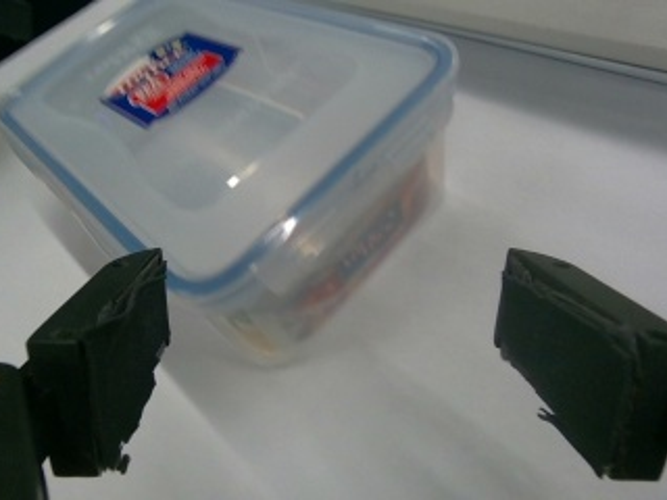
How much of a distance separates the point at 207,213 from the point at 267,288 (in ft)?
0.101

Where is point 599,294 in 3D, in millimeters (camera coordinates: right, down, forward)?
(43, 7, 78)

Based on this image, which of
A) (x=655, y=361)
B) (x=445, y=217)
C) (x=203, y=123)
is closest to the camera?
(x=655, y=361)

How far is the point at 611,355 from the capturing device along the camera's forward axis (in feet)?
0.228

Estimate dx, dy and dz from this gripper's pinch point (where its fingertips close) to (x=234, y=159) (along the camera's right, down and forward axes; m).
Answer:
(-0.031, -0.038, 0.031)

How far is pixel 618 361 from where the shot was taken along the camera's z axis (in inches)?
2.69

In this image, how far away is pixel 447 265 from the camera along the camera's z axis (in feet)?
0.615

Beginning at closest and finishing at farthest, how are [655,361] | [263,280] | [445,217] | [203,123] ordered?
[655,361] < [263,280] < [203,123] < [445,217]

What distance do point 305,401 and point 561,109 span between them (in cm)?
17.5

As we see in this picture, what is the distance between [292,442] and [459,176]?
5.31 inches

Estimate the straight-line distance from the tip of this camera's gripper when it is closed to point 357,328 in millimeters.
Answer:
71

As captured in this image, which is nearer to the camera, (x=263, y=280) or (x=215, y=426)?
(x=263, y=280)

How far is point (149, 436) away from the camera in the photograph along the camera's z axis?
17.1 cm

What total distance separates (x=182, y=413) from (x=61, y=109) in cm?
14.1

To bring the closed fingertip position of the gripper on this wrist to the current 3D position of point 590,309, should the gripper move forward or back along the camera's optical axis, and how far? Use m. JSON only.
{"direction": "back", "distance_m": 0.037}

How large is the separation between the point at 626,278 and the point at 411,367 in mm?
83

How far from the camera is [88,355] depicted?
0.060 meters

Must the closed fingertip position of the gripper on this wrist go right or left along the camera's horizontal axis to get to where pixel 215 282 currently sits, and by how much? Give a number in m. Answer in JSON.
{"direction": "left", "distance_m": 0.030}

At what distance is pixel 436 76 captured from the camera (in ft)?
0.480

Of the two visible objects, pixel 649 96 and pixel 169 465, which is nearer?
pixel 169 465

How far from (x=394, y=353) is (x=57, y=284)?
0.184m

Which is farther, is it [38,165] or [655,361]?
[38,165]

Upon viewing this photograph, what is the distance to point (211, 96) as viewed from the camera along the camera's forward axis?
0.164 metres

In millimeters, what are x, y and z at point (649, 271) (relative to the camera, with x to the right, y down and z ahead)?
(111, 8, 170)

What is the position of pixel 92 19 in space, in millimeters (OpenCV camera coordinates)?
(-228, -219, 408)

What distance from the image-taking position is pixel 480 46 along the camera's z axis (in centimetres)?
25.5

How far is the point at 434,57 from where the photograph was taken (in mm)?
152
